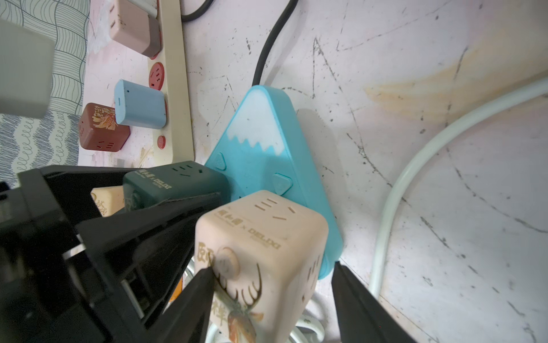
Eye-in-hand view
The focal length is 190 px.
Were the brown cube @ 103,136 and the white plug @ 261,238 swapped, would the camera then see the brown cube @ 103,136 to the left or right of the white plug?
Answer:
right
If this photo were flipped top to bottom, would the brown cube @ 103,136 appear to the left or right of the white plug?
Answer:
left
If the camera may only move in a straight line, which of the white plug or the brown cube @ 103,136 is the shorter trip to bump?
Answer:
the white plug
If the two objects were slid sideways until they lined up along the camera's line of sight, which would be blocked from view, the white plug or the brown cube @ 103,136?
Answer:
the brown cube
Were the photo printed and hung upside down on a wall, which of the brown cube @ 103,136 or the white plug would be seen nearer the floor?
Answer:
the brown cube
